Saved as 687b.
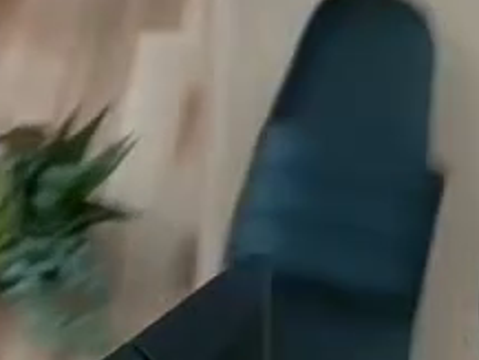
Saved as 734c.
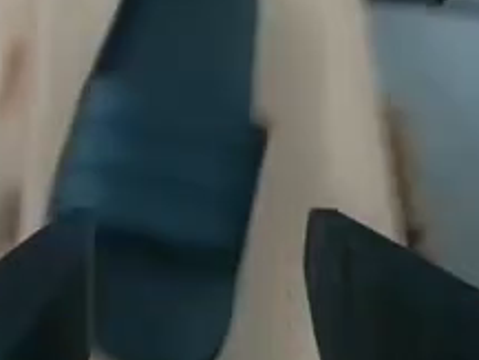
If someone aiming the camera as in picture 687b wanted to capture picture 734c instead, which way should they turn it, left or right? right
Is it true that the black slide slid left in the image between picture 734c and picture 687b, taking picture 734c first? no
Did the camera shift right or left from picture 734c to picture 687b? left
